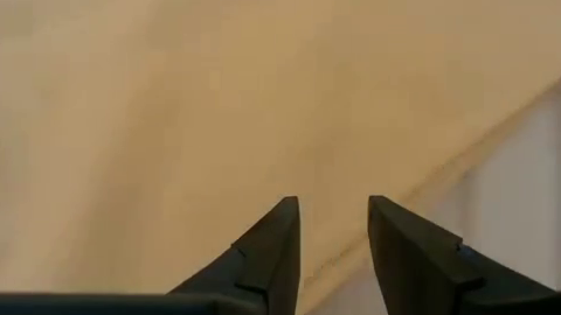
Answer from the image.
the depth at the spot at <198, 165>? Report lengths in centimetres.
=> 17.8 cm.
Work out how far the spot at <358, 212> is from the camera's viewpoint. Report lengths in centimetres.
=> 17.3 cm.
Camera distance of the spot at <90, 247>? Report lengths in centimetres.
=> 16.3 cm.
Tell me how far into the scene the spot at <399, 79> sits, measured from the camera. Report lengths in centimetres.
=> 20.0 cm.
